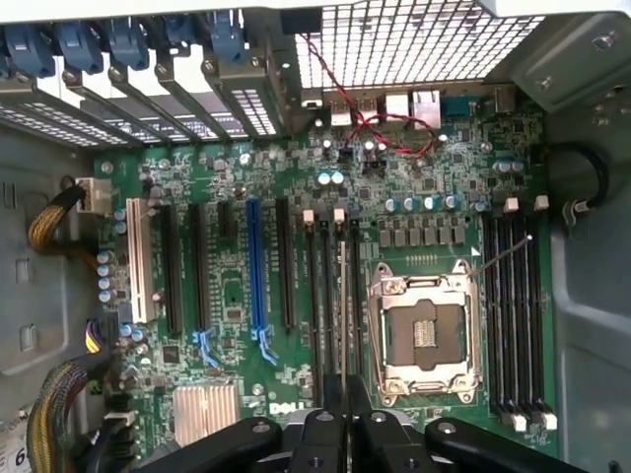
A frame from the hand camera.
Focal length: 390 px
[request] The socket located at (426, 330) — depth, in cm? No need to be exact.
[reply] 27
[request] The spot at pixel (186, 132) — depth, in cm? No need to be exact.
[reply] 25
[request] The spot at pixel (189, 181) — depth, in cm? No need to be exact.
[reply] 28
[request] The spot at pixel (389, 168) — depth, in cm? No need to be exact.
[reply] 28
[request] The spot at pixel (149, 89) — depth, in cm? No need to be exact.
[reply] 18
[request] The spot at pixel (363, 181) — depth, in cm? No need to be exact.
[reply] 28
